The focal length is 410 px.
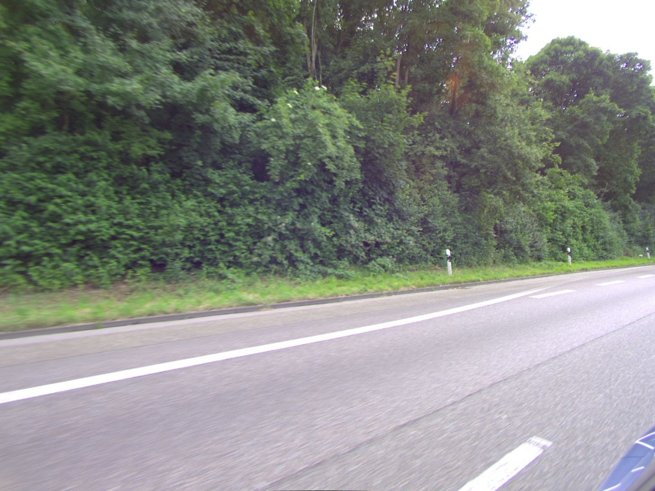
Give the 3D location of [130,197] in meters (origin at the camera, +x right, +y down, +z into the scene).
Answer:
(-5.39, -1.26, 11.03)

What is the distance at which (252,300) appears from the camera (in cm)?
912

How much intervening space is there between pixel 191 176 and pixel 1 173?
14.3ft

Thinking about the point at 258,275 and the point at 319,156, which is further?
the point at 319,156

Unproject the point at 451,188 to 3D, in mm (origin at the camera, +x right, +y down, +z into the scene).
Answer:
(6139, -2720, 20157)

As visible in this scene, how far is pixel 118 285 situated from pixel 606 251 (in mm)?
35636

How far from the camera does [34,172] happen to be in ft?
29.5

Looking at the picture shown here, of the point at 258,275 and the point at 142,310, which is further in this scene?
the point at 258,275

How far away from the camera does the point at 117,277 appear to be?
390 inches

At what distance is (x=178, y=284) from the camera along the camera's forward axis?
10244 mm

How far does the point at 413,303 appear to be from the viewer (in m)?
10.0

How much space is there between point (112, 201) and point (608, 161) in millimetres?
47790

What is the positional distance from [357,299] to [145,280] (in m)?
5.38

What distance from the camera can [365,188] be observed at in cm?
1574

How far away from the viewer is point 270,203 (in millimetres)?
12531

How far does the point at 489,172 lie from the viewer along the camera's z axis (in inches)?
794

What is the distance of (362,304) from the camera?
987 centimetres

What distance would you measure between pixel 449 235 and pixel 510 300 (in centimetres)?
812

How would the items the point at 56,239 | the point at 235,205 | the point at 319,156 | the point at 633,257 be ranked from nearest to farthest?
the point at 56,239 < the point at 235,205 < the point at 319,156 < the point at 633,257

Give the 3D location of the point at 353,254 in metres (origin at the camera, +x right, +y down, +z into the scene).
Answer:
(0.99, 0.34, 15.55)

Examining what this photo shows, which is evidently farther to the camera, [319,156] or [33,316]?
[319,156]

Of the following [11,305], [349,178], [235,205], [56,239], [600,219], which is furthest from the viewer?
[600,219]

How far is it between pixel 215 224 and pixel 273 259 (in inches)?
86.3
